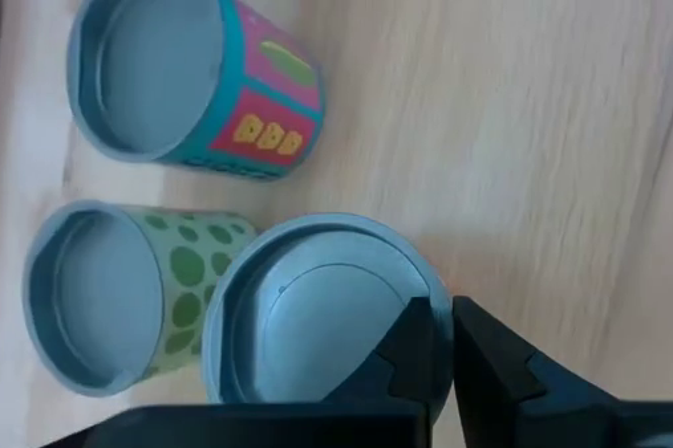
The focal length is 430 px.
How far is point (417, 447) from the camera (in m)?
0.036
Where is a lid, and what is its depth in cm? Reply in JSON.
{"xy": [94, 292], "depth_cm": 14.4}
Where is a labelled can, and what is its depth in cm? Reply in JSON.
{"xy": [194, 84], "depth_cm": 13.1}
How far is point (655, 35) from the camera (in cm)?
13.4
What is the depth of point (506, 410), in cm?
6.2
